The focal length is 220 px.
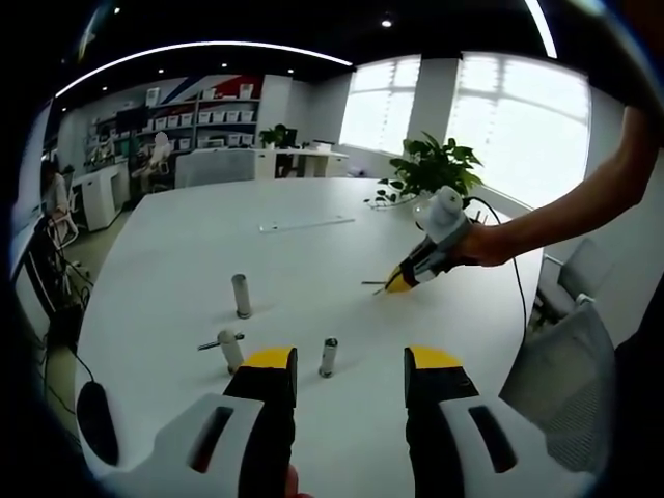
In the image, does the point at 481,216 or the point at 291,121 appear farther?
the point at 291,121

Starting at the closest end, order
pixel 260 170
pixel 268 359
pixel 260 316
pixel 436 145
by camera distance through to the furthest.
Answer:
pixel 268 359, pixel 260 316, pixel 436 145, pixel 260 170

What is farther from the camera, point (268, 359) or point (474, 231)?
point (474, 231)

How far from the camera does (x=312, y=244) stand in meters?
0.503

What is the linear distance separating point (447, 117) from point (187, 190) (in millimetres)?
2825

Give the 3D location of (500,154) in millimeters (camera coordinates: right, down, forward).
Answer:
(1693, -1098, 1806)

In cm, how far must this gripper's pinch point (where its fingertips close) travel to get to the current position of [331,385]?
14.1

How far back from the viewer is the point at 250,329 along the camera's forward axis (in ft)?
0.872

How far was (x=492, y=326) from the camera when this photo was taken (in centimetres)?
33.8

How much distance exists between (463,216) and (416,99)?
10.371 feet

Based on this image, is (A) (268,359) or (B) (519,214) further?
(B) (519,214)

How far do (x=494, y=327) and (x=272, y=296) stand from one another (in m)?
0.410

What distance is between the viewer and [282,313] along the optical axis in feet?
0.999

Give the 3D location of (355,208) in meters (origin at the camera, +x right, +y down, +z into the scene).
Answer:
(0.029, -0.168, 0.804)

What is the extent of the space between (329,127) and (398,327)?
4964mm

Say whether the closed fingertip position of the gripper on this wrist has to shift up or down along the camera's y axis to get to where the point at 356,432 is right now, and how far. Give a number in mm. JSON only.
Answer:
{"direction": "down", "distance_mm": 125}

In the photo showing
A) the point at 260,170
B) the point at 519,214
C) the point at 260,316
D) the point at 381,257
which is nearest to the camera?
the point at 260,316

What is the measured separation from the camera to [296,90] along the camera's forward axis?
4.271 metres

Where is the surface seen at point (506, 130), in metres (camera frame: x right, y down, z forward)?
(1.762, -1.363, 1.656)

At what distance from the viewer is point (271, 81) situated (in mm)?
3837

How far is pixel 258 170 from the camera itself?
255.8 centimetres

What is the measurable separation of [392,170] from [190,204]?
2.999 metres

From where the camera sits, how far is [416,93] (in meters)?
2.416

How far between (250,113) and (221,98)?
858mm

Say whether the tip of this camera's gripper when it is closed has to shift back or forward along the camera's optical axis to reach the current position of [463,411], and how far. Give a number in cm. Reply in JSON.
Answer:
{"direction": "back", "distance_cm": 6.3}

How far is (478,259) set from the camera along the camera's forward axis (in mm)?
288

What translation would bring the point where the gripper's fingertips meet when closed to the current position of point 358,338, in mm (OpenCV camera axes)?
(12, 60, 173)
